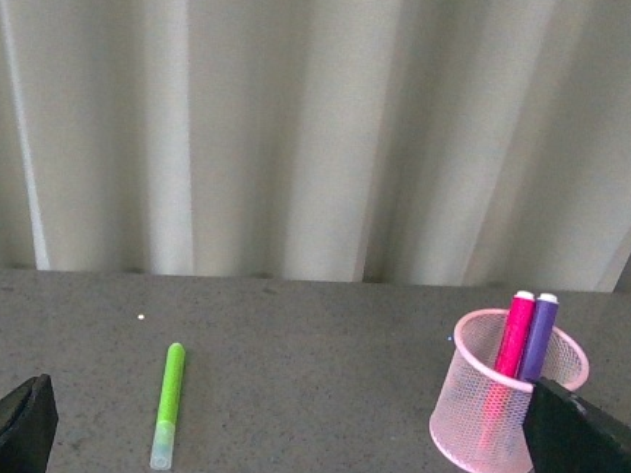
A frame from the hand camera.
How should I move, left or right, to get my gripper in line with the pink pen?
Right.
